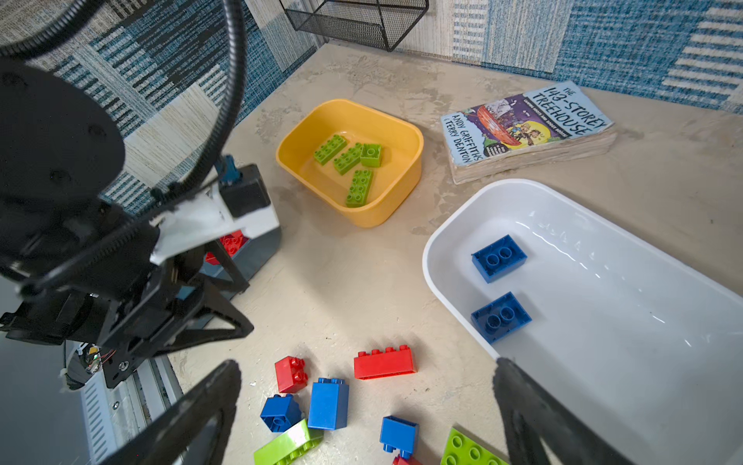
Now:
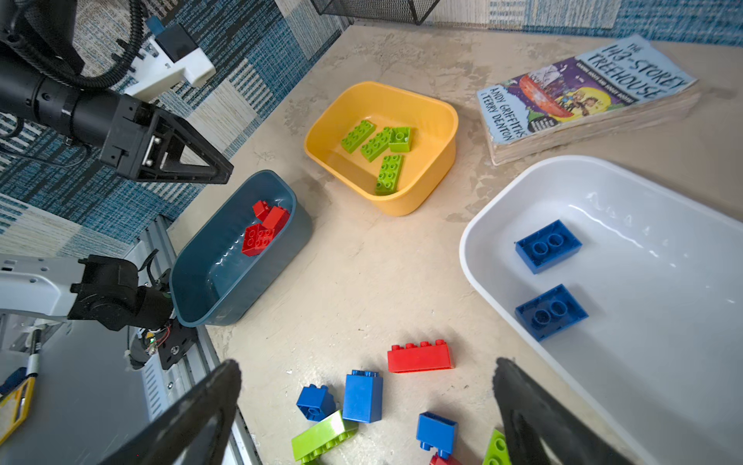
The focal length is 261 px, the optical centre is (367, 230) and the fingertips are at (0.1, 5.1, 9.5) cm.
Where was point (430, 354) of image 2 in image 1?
[394, 359]
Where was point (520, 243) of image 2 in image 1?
[476, 255]
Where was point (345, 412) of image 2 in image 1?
[311, 420]
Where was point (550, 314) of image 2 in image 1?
[500, 319]
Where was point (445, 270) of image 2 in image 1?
[410, 279]
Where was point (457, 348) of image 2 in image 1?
[420, 353]
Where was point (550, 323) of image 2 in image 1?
[500, 327]
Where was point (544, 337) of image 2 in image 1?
[495, 340]
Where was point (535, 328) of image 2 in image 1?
[488, 331]
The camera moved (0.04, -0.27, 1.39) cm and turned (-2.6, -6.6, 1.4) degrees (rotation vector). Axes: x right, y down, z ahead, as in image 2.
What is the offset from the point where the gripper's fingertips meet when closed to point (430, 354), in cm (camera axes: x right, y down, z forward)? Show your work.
In image 1: (394, 359)
Lens distortion: small
With the camera's turn undone = (394, 359) rotated by (2.6, 6.6, -1.4) degrees = (427, 346)
Shift in y = 346 - 354 = -8 px, too small to triangulate
Depth ≈ 26.4 cm
Right of the camera ≈ 6.4 cm
Down from the camera ≈ 11.7 cm
Offset = (right, down, depth) - fingertips = (6.4, 11.7, 26.4) - (0.1, 5.1, 9.5) = (6.3, 6.6, 16.9) cm
Would the fingertips close on that exact spot? no
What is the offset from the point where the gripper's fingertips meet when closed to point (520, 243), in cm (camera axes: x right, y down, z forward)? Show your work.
In image 1: (476, 255)
Lens distortion: small
With the camera's turn undone = (476, 255) rotated by (2.6, 6.6, -1.4) degrees = (513, 241)
Shift in x = 513 - 520 = -7 px, too small to triangulate
Depth ≈ 28.3 cm
Right of the camera = (x - centre x) × depth / focal length = (520 - 367) × 28.3 / 261 = 16.6 cm
Down from the camera = (y - centre y) × depth / focal length = (243 - 230) × 28.3 / 261 = 1.4 cm
Offset = (right, down, depth) - fingertips = (16.6, 1.4, 28.3) - (0.1, 5.1, 9.5) = (16.5, -3.7, 18.8) cm
Would the fingertips close on that exact spot? no
